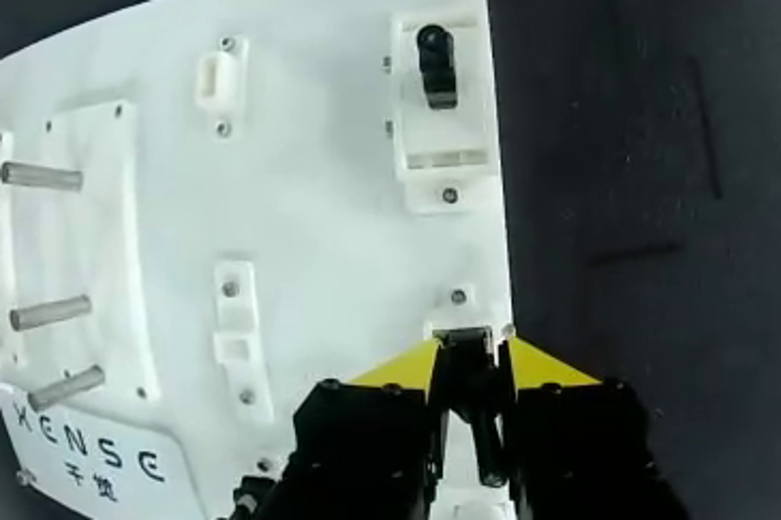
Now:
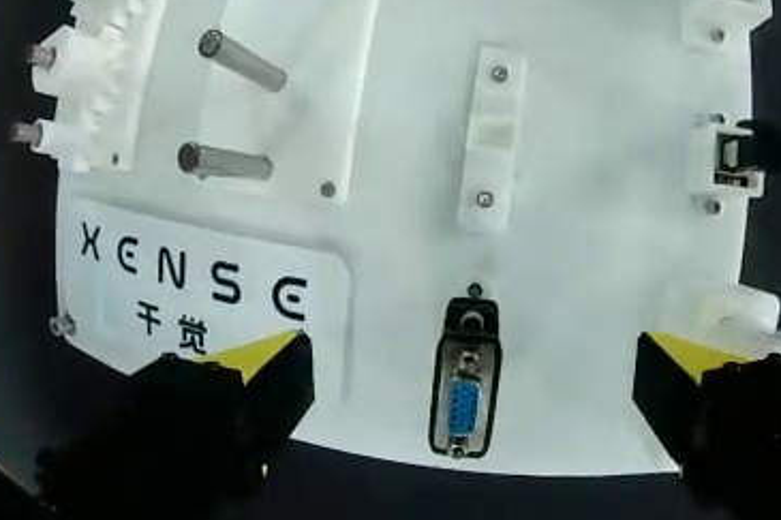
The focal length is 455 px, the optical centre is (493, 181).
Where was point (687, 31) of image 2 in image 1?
[413, 197]
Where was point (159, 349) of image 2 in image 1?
[89, 498]
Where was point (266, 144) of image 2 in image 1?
[94, 355]
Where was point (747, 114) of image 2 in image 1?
[502, 274]
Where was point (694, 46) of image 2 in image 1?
[423, 212]
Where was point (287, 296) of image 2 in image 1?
[148, 464]
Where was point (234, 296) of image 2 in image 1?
[117, 462]
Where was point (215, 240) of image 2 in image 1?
[93, 422]
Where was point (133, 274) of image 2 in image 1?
[55, 443]
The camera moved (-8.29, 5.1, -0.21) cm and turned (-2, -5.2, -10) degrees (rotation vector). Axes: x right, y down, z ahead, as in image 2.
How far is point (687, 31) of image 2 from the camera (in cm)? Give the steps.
Same point in image 1: (413, 197)
Lens distortion: too large to triangulate
Depth by eye: about 14.6 cm
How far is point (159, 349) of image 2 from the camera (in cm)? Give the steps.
Same point in image 1: (89, 498)
Lens distortion: too large to triangulate
Depth by eye: about 13.8 cm
